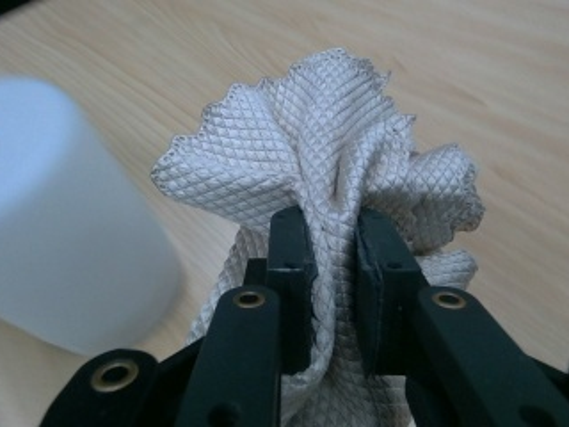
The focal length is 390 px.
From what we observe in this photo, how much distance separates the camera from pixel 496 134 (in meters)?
0.27

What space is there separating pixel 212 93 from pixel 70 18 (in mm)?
234

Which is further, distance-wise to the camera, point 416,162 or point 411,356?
point 416,162

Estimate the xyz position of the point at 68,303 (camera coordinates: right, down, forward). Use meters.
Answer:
(-0.093, 0.039, 0.167)

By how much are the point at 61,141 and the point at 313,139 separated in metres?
0.09

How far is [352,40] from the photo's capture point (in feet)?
1.15

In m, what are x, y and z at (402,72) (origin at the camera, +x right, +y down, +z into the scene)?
(0.098, -0.117, 0.316)

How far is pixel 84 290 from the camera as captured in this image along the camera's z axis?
168mm

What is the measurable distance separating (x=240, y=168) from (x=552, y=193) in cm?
22.2

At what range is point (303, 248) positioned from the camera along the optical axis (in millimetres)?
82

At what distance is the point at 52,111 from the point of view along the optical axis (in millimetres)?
146

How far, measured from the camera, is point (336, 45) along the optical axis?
34.7 centimetres

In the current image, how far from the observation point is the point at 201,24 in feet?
1.29

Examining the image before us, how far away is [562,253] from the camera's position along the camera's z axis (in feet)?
0.70

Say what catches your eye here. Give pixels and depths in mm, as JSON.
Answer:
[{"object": "cloth", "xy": [336, 168], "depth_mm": 102}, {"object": "cylinder", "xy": [25, 221], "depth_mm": 132}]

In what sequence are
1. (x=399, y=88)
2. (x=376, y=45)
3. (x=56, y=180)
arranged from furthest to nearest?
(x=376, y=45), (x=399, y=88), (x=56, y=180)

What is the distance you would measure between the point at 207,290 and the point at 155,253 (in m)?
0.04

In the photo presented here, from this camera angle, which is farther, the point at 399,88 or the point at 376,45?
the point at 376,45
